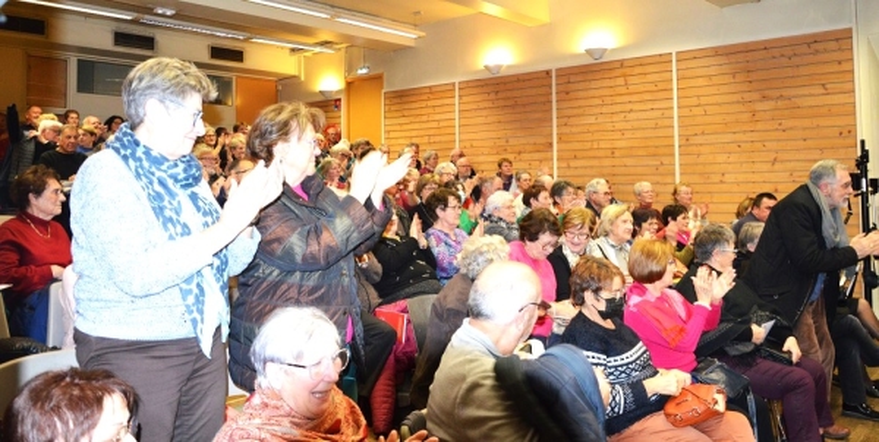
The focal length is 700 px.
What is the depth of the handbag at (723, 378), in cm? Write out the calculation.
Opposite edges: (697, 364), (748, 389)
Real size ~ 23.3 cm
Size in the image = sqrt((748 - 697)**2 + (389 - 364)**2) = 57 px
Depth = focal length * real size / size in the image = 700 * 23.3 / 57 = 286.1 cm
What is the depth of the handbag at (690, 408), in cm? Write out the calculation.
Opposite edges: (665, 417), (724, 391)
Real size ~ 22.2 cm
Size in the image = sqrt((724 - 665)**2 + (417 - 391)**2) = 64 px
Depth = focal length * real size / size in the image = 700 * 22.2 / 64 = 242.8 cm
